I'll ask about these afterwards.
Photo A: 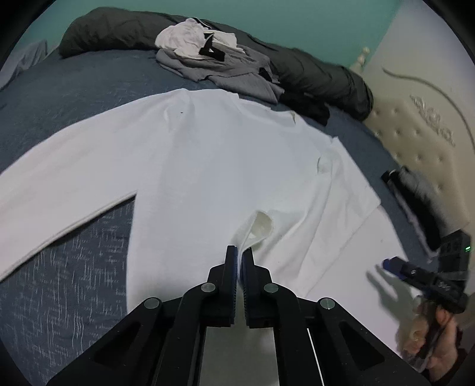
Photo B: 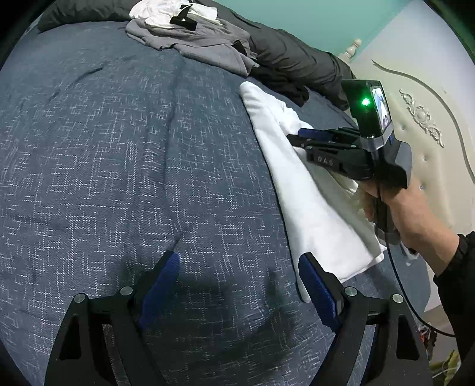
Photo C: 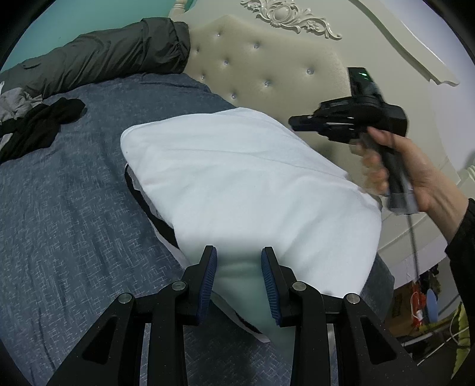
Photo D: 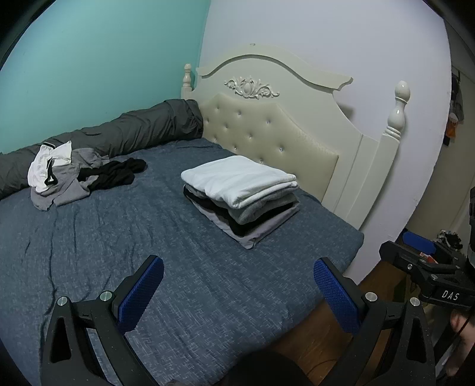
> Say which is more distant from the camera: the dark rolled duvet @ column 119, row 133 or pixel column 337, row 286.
The dark rolled duvet @ column 119, row 133
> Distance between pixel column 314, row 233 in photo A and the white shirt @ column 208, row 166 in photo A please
Approximately 15.1 centimetres
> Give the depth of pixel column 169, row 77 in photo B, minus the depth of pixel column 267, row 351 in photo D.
-4.6 centimetres
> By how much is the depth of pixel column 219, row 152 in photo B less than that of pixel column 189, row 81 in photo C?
38.7 centimetres
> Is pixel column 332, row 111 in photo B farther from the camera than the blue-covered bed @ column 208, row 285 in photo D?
Yes
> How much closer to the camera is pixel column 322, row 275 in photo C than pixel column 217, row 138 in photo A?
13.1 centimetres
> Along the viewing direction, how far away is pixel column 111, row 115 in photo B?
Approximately 13.9 centimetres
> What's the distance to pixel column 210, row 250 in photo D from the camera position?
Approximately 48.5 centimetres
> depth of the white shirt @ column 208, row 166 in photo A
Approximately 20.1 centimetres
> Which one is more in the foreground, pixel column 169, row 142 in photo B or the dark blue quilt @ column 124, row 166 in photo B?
The dark blue quilt @ column 124, row 166 in photo B
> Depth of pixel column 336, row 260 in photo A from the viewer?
Approximately 20.2 centimetres
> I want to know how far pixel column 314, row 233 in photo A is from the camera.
Approximately 21.1 centimetres
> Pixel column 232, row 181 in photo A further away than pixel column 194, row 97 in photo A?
No
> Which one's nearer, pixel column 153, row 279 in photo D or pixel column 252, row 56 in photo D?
Pixel column 153, row 279 in photo D
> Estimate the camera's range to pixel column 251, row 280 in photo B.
Approximately 14.7 centimetres
